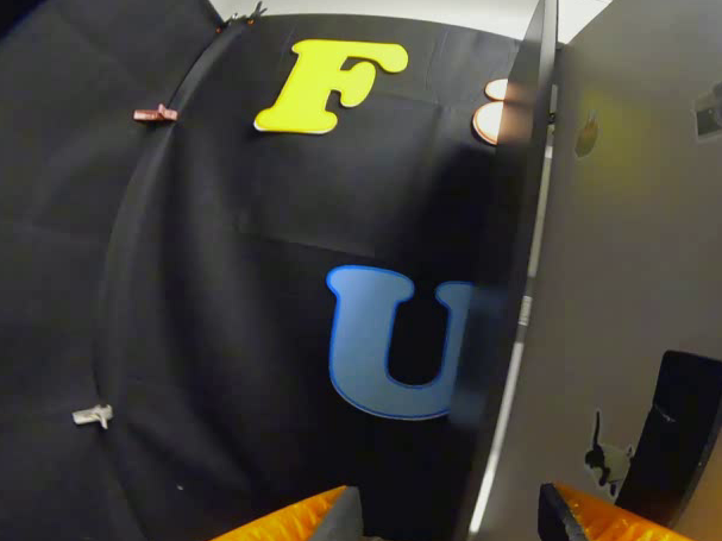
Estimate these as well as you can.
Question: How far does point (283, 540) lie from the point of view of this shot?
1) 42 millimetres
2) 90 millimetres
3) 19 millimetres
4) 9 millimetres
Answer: 2)

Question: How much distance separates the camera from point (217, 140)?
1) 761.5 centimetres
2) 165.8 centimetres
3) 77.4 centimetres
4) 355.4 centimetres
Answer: 3)

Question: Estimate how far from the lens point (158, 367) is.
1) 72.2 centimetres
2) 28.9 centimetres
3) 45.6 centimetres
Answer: 1)

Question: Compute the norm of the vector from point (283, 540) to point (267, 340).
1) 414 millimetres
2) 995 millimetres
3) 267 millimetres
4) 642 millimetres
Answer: 4)

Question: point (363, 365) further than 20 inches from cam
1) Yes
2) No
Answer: 1)

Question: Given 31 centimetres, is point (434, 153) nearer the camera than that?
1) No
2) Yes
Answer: 1)

